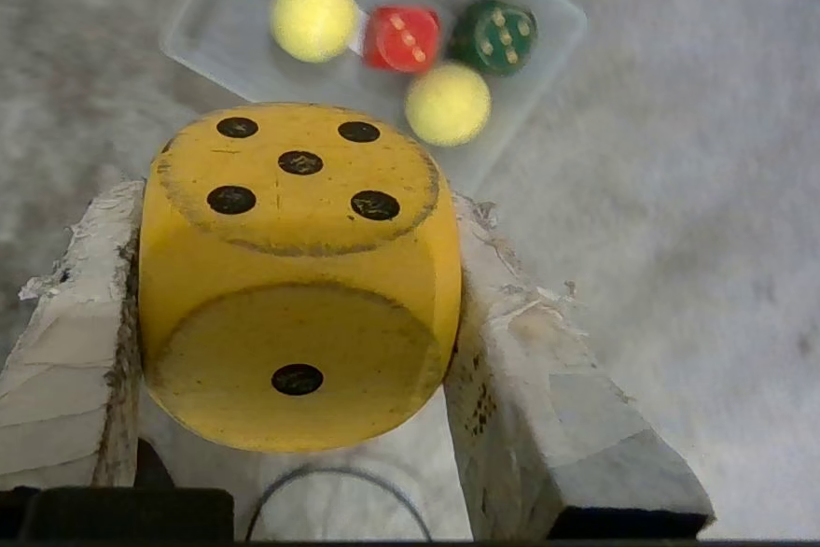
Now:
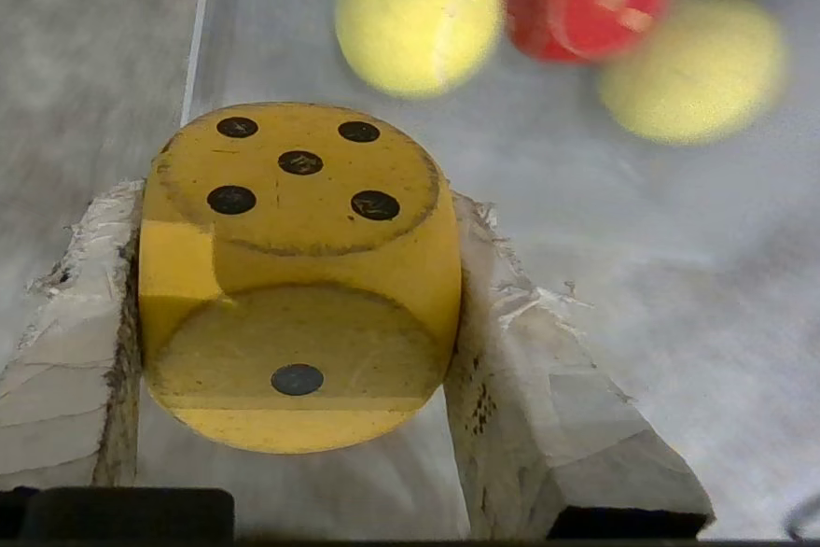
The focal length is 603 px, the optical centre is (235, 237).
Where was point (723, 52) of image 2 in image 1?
[460, 89]
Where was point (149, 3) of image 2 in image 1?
out of view
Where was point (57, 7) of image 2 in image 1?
out of view
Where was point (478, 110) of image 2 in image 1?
[341, 106]
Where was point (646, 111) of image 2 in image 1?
[422, 115]
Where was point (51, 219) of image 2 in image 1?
[70, 79]
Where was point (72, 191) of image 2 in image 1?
[90, 65]
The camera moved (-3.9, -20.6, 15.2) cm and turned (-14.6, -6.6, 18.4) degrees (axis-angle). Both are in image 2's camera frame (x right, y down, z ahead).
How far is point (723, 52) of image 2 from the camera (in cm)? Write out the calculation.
In image 1: (460, 89)
Lens distortion: small
Corrected for the turn = (460, 89) rotated by (14.6, 6.6, -18.4) degrees = (479, -190)
Disparity in x = 479 - 723 = -244 px
Pixels from centre = 479 - 235 = 244 px
Depth = (focal length × move right - pixels from centre × move ahead) / disparity = (603 × (-3.9) - 244 × 15.2) / (-244) = (-2351.7 - 3708.8) / (-244) = -6060.5 / (-244) = 24.8 cm
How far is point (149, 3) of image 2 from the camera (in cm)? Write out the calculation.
In image 1: out of view, so can't triangulate
Depth ≈ 27.2 cm
